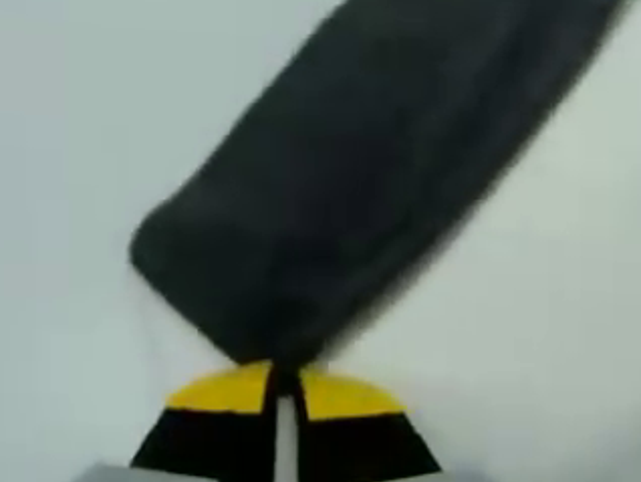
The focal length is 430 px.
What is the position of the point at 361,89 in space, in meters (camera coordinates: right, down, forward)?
(0.017, -0.058, 0.157)

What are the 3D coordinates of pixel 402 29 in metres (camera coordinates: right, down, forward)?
(0.037, -0.089, 0.165)

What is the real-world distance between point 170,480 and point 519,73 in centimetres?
17.0

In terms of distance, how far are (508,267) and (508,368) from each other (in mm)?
32

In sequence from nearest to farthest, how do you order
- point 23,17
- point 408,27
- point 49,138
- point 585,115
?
point 585,115 < point 408,27 < point 49,138 < point 23,17

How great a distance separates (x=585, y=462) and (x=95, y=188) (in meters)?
0.223

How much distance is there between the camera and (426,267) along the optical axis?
13.6 cm

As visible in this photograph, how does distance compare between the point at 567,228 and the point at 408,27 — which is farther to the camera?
the point at 408,27

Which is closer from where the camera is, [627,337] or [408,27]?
[627,337]

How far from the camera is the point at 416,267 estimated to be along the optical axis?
136 millimetres

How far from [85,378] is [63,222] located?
3.00 inches

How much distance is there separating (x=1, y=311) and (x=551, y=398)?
23.4cm

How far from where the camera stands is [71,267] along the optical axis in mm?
167

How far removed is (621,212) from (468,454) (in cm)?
9.5

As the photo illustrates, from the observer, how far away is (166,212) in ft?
0.521

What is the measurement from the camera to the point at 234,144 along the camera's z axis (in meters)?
0.164

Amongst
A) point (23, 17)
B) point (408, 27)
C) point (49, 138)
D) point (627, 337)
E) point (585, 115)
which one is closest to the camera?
point (627, 337)

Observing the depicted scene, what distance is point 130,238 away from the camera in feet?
0.541

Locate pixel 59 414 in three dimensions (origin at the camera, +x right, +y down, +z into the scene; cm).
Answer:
(-10.5, 7.6, 14.4)

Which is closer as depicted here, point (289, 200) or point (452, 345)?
point (452, 345)

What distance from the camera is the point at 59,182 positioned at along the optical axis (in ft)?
0.616

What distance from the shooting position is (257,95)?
6.89 inches

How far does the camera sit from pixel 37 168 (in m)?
0.196
